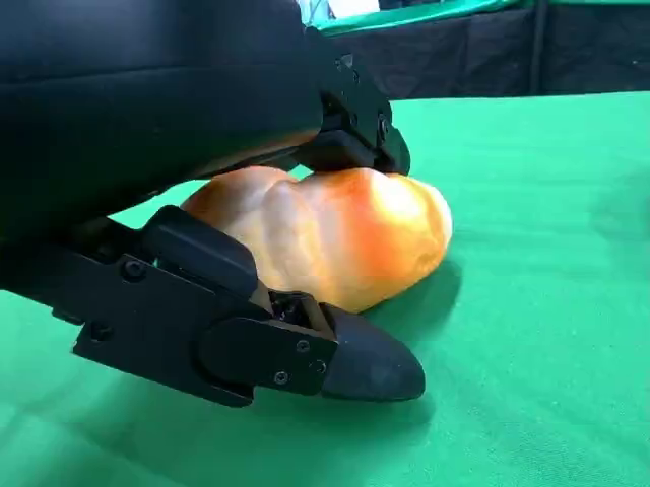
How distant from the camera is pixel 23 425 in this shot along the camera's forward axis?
0.401ft

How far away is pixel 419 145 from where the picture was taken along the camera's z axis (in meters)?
0.326

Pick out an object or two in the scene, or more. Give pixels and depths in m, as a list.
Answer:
- bread (345, 233): 0.118 m

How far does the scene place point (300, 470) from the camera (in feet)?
0.315

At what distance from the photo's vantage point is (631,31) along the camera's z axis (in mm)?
692

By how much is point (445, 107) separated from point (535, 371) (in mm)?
397

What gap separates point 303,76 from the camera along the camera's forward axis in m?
0.084

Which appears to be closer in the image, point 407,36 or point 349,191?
point 349,191

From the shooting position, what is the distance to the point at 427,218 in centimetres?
12.7

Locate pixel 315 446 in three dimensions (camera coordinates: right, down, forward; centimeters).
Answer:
(-0.4, 5.2, 10.1)

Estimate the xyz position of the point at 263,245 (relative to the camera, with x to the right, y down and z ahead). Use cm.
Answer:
(-1.9, 0.0, 11.7)

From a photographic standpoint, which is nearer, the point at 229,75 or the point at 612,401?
the point at 229,75

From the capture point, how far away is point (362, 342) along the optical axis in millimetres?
92

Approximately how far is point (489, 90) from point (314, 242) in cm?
83.5

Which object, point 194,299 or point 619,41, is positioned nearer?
point 194,299

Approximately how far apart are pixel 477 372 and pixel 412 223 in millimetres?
47

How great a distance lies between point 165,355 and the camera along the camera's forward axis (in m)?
0.077

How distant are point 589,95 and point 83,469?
497 mm
